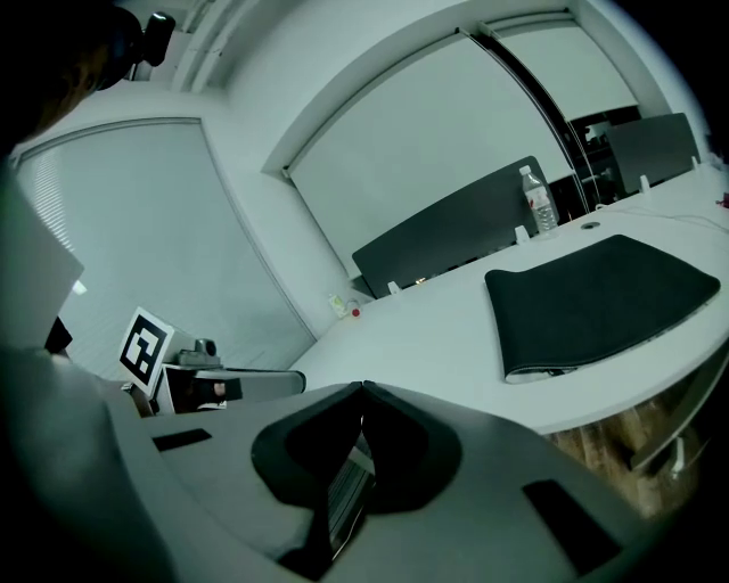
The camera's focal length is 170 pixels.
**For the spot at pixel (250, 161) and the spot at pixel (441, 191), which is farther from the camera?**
the spot at pixel (250, 161)

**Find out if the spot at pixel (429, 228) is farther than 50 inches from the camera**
no

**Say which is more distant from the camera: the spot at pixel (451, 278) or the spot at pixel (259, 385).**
the spot at pixel (451, 278)

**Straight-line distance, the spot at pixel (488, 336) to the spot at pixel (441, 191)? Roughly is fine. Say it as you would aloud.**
twenty-six inches

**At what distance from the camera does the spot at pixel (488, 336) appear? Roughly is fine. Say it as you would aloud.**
ten inches

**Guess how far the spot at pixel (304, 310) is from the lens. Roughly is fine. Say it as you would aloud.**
thirty-one inches

